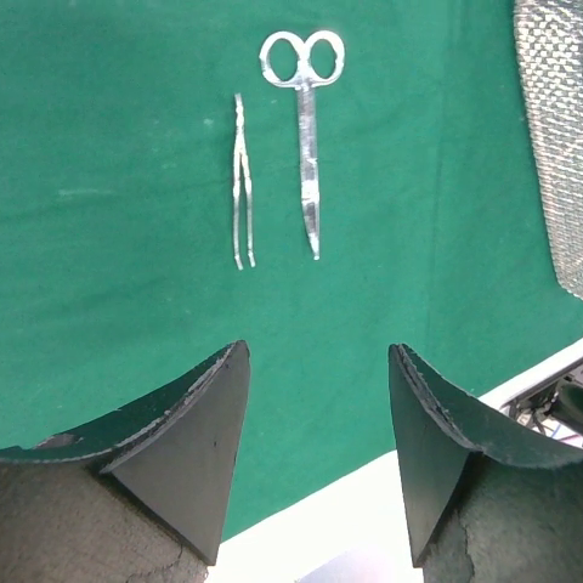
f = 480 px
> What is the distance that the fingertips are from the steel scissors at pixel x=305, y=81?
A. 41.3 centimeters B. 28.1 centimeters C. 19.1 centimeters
C
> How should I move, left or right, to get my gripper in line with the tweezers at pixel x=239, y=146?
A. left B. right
A
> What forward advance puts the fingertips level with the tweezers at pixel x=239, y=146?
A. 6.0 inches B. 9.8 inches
A
